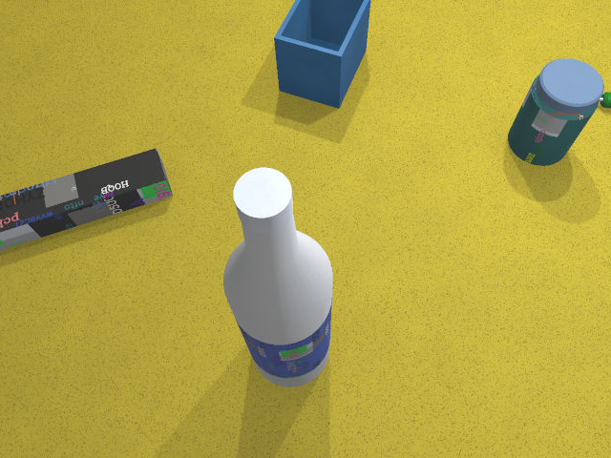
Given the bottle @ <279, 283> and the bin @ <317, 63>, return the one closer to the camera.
The bottle.

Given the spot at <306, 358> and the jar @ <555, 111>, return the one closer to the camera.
The spot at <306, 358>.

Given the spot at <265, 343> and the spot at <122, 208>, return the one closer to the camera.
The spot at <265, 343>.

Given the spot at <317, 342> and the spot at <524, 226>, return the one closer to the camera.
The spot at <317, 342>.

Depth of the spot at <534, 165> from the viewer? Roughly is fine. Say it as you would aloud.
Sixty-five centimetres.

